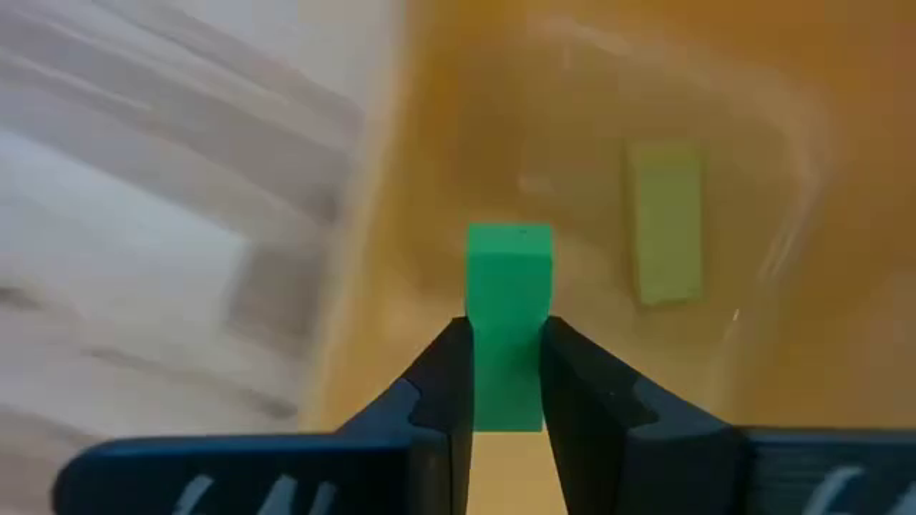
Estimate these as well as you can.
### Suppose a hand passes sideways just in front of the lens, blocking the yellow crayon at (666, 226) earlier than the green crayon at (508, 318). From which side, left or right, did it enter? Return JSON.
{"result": "right"}

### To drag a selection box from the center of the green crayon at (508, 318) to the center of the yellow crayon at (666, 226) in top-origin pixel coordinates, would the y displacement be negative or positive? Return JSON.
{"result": "negative"}

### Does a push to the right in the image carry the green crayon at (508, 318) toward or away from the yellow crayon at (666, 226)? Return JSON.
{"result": "toward"}

